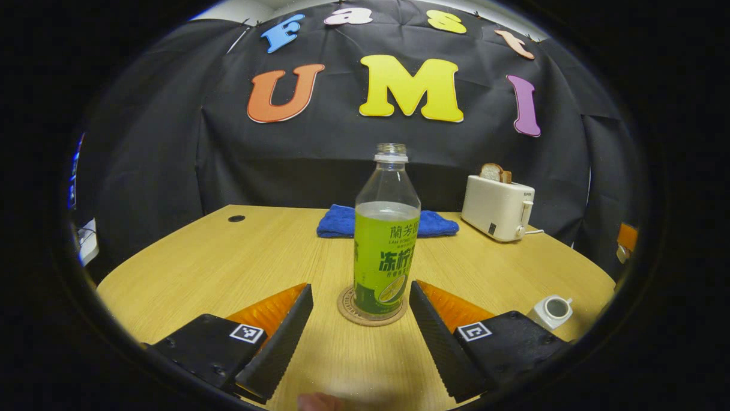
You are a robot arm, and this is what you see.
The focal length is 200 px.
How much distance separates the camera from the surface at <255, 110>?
approx. 20.9in
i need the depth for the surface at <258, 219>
approx. 18.6in
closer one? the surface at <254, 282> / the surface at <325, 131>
the surface at <254, 282>
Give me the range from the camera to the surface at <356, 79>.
approx. 19.8in
